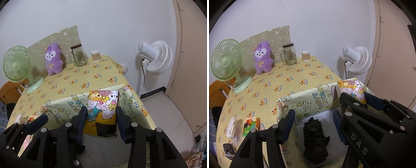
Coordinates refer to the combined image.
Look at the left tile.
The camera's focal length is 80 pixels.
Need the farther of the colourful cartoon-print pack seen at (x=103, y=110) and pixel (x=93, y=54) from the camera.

pixel (x=93, y=54)

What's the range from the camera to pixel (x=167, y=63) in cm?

42.7

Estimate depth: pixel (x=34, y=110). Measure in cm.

27.0

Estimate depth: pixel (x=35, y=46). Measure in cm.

44.3

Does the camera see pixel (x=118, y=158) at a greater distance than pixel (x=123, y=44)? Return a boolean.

false

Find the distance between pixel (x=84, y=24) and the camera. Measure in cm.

47.0

